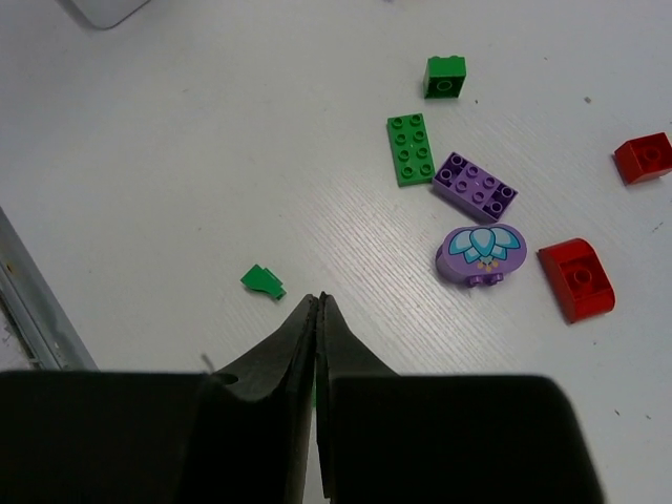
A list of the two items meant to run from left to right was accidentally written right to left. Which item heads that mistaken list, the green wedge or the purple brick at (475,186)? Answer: The purple brick.
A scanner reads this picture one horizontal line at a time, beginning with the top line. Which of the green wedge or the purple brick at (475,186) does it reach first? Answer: The purple brick.
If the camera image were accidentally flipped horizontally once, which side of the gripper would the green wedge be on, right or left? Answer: Right.
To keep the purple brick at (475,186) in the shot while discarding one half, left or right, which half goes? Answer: Left.
